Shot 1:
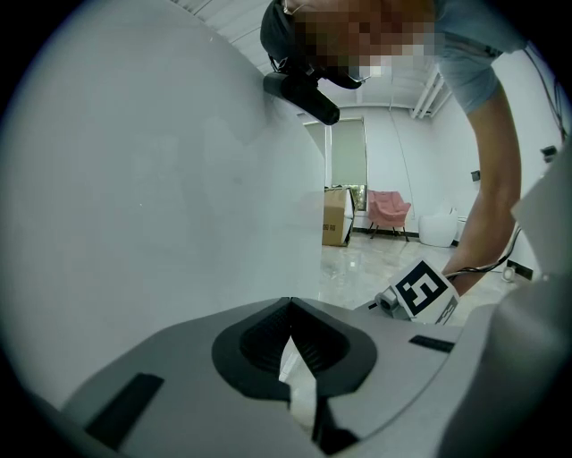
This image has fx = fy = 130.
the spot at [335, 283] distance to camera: 0.7 m
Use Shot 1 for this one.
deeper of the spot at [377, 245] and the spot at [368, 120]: The spot at [368, 120]
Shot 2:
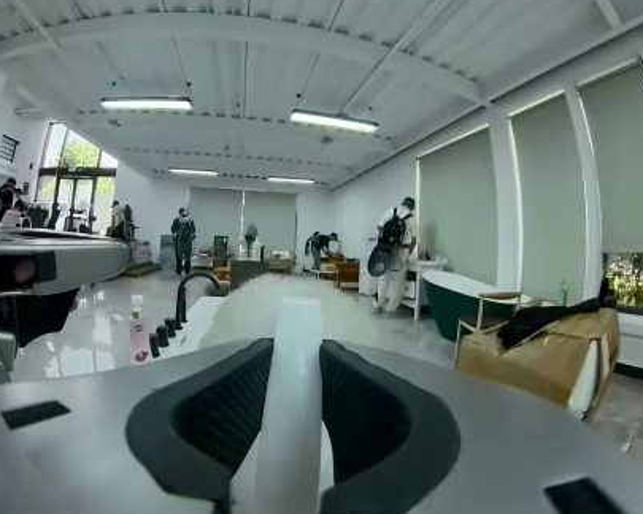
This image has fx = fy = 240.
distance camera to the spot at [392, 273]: 3.2 m
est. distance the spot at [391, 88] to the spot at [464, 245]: 2.2 m
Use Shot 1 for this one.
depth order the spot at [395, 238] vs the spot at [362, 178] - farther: The spot at [362, 178]
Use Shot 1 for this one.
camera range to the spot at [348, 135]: 2.4 m
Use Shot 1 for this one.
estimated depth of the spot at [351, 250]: 1.3 m
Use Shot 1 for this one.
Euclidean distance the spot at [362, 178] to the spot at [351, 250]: 1.9 m
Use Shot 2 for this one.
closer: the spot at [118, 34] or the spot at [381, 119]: The spot at [118, 34]
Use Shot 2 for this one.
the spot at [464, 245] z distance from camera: 2.9 m
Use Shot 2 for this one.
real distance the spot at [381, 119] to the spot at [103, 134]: 5.0 m
